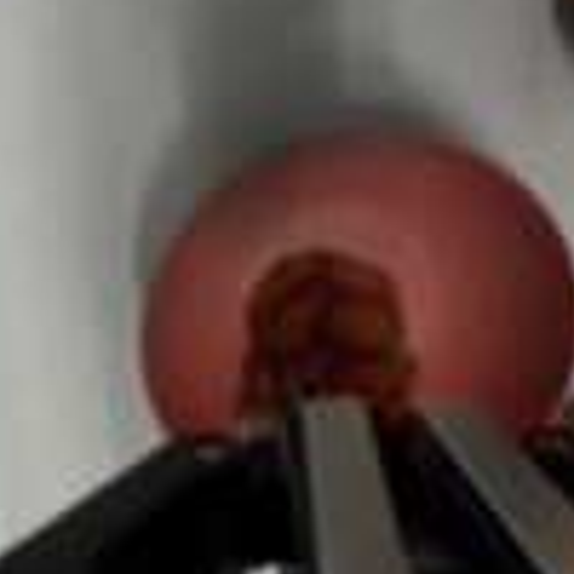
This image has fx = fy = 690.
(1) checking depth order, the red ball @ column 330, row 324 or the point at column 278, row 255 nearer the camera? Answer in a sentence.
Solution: In the comparison between the red ball @ column 330, row 324 and the point at column 278, row 255, the closer to the camera is the red ball @ column 330, row 324.
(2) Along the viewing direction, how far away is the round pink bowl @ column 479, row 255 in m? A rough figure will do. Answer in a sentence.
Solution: The round pink bowl @ column 479, row 255 is at a depth of 0.32 m.
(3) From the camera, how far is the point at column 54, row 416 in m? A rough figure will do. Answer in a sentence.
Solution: The point at column 54, row 416 sits 0.35 m from the camera.
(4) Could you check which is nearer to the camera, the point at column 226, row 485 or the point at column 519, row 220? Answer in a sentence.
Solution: Measured from the camera, the closer of the point at column 226, row 485 and the point at column 519, row 220 is the point at column 226, row 485.
